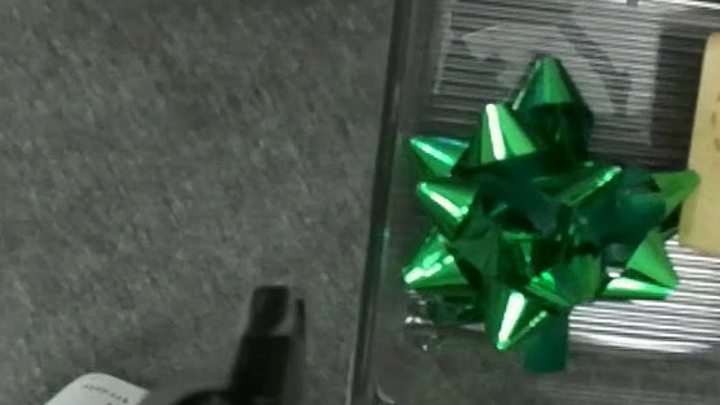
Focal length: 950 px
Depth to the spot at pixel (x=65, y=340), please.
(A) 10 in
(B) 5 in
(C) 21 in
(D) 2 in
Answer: A
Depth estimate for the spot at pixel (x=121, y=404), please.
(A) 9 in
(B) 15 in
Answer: A
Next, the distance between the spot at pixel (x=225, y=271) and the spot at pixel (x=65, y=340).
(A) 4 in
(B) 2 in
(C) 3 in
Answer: B
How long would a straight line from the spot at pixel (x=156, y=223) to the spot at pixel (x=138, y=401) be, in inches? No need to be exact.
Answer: 2 in.
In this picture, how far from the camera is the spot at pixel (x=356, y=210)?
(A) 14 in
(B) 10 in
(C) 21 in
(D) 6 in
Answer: B
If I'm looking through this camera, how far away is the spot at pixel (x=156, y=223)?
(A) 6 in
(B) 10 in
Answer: B
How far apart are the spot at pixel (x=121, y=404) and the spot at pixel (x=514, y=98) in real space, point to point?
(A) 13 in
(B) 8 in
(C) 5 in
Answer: C
